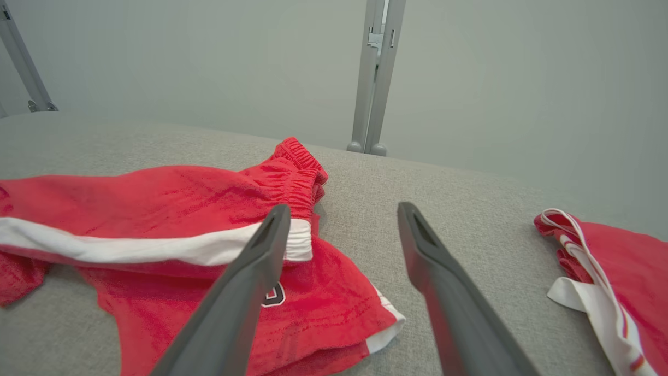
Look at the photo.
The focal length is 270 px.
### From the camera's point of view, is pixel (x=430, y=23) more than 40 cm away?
yes

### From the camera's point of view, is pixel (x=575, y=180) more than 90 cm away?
no

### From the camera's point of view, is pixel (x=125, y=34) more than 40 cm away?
yes

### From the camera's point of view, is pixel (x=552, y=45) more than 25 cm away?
yes

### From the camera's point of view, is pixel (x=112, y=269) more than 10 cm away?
yes

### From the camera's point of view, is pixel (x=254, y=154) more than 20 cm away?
yes

